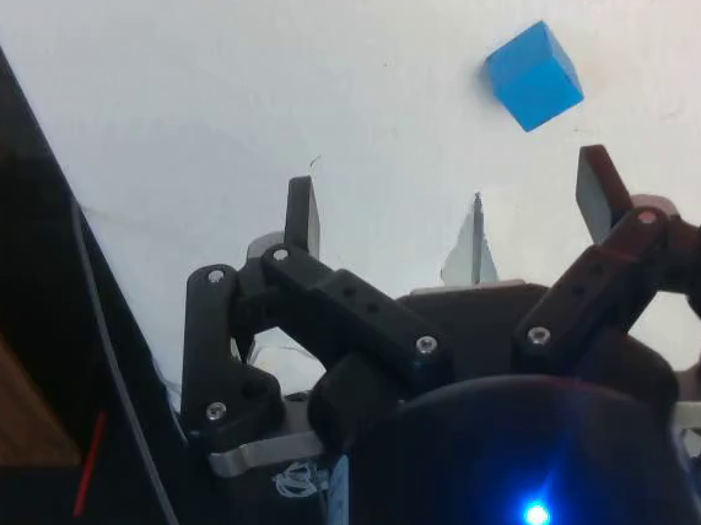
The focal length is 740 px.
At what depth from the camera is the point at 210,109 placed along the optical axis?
638mm

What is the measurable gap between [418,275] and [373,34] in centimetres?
27.9

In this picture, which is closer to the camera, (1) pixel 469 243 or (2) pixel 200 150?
(2) pixel 200 150

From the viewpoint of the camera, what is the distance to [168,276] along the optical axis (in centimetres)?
79.4

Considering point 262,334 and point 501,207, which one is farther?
point 262,334

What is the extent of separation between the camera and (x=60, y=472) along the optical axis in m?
1.169

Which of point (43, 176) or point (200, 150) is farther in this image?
point (43, 176)

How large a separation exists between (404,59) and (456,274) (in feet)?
0.843

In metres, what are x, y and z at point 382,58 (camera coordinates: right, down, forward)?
(0.025, -0.162, 0.598)

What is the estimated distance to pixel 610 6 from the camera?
0.563 meters

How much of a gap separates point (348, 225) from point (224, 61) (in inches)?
8.04

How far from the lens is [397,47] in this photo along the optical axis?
59.1cm

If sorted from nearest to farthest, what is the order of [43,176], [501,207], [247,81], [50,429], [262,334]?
[247,81], [501,207], [262,334], [50,429], [43,176]

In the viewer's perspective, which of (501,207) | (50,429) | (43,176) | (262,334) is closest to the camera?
(501,207)

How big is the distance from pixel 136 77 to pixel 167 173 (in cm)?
10.1

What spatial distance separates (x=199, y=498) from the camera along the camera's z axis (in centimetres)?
110.9

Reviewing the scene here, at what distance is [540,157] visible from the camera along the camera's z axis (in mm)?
666

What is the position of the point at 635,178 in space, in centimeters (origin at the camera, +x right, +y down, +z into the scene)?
(25.5, -7.5, 68.0)

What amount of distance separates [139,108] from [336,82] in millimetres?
171

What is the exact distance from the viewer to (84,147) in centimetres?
67.1

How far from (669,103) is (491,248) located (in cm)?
20.8

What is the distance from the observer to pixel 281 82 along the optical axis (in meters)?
0.616

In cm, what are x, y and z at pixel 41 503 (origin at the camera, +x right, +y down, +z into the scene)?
(-47.5, 37.1, 114.3)
